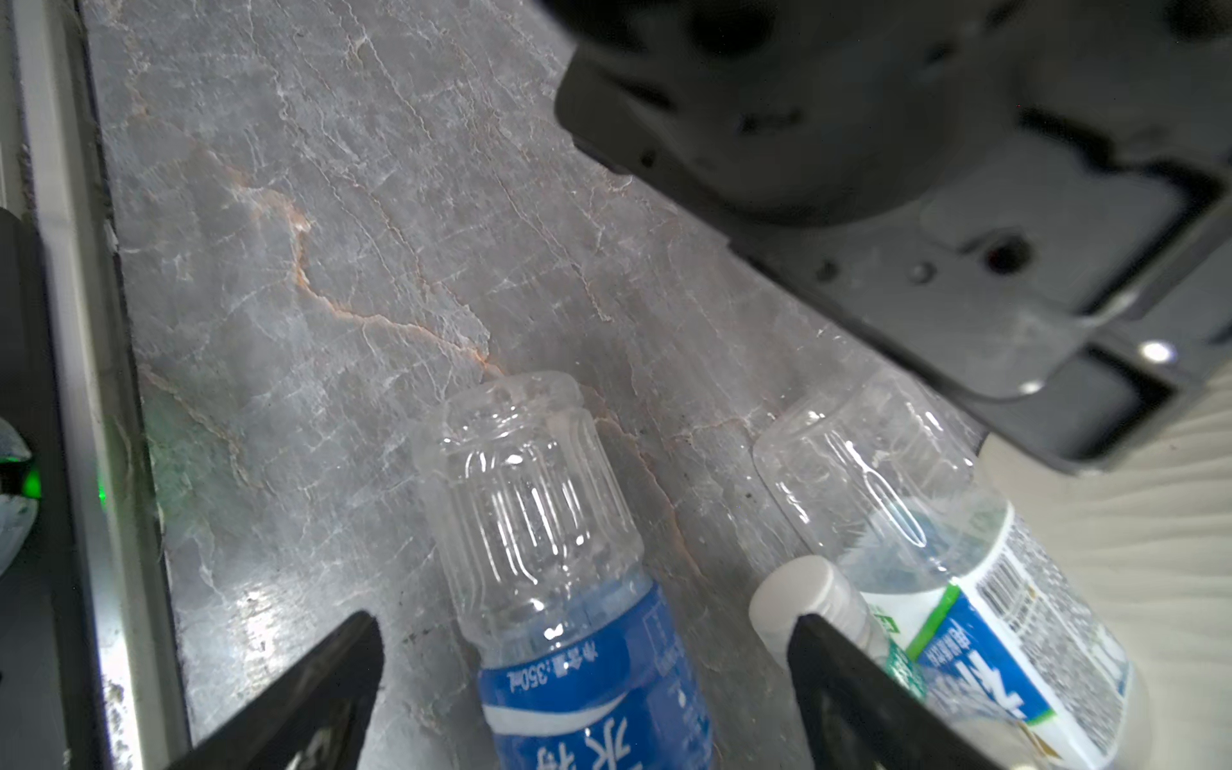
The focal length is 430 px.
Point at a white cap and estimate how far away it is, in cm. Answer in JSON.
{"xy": [806, 586], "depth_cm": 16.1}
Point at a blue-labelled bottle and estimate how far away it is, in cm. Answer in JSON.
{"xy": [588, 685], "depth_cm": 11.1}
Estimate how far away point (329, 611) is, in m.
0.153
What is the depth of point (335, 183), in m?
0.206
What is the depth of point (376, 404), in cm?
17.9
